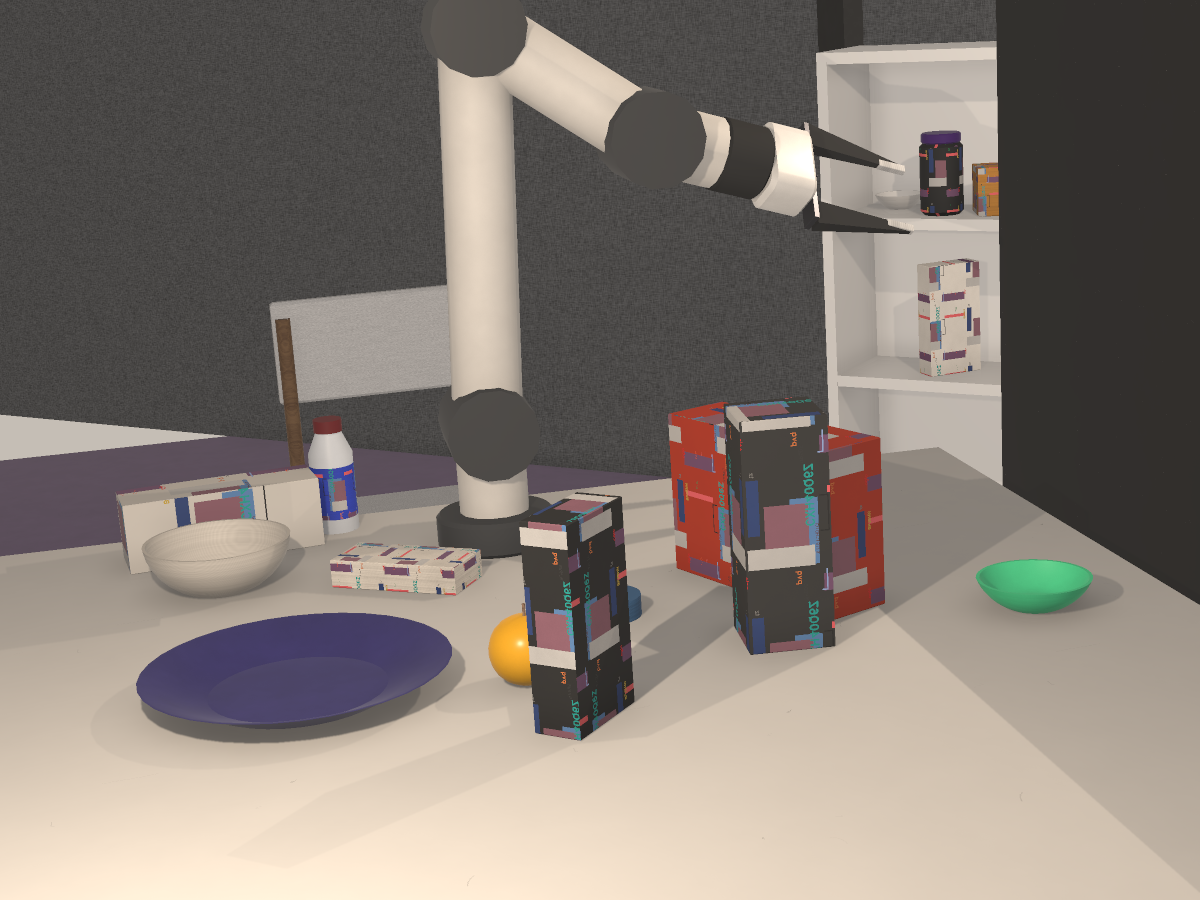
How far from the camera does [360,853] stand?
1298 mm

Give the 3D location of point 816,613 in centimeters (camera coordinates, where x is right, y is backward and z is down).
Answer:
(17.9, -161.4, 13.5)

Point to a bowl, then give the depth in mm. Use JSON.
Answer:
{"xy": [1034, 584], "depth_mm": 1721}

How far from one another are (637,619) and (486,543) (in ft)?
0.82

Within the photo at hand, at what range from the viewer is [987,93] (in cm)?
299.9

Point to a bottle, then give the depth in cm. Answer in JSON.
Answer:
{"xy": [334, 475], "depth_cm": 203.1}

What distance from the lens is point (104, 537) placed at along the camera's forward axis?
5264mm

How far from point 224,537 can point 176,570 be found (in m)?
0.13

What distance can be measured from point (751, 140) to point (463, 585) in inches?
19.93

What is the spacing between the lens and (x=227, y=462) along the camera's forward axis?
6.00 meters

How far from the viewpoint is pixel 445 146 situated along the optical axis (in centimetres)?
186.6

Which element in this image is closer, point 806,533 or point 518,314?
point 806,533

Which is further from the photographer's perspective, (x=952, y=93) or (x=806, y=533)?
(x=952, y=93)

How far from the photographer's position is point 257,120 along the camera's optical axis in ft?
19.57

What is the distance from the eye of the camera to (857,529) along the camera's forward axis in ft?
5.53

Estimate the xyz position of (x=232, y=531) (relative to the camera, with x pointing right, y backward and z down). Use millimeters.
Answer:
(-366, -1942, 81)

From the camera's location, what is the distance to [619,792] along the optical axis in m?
1.37

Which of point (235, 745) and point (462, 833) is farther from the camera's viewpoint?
point (235, 745)

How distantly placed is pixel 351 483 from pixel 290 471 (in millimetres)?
65
